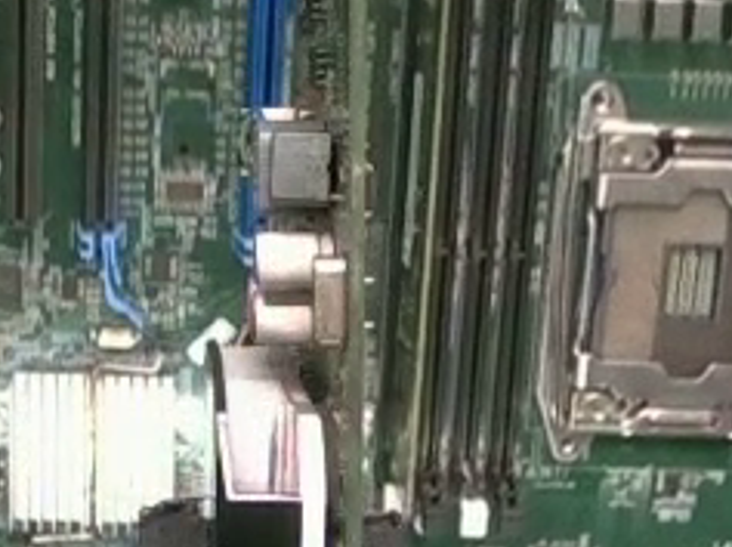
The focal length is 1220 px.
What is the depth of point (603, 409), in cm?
32.5
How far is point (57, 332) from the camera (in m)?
0.321
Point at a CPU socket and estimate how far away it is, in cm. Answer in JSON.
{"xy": [693, 230], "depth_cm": 31.7}
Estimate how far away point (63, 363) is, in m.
0.323
